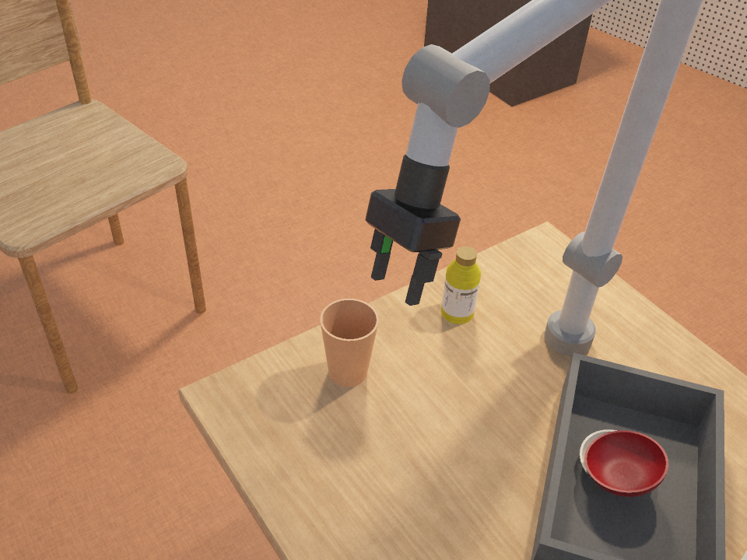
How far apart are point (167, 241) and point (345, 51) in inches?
50.39

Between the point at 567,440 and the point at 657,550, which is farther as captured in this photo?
the point at 567,440

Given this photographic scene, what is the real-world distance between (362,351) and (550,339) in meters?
0.303

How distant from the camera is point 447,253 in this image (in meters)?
2.301

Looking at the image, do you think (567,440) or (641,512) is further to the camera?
(567,440)

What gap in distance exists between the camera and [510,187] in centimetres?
254.7

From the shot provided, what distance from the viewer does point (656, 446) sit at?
1.007 meters

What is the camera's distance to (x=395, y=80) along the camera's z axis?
118.74 inches

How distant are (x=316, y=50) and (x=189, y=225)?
59.53 inches

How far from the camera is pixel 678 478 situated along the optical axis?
103.8 centimetres

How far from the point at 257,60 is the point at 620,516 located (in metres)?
2.508

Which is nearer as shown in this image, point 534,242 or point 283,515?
point 283,515

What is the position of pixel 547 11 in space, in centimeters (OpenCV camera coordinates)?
(16.0, -24.7, 72.8)

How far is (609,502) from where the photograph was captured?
100.9 cm

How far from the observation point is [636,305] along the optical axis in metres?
1.276

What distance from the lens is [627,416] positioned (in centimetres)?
110.9

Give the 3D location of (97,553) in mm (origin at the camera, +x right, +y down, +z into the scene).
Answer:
(-554, 550, 1595)
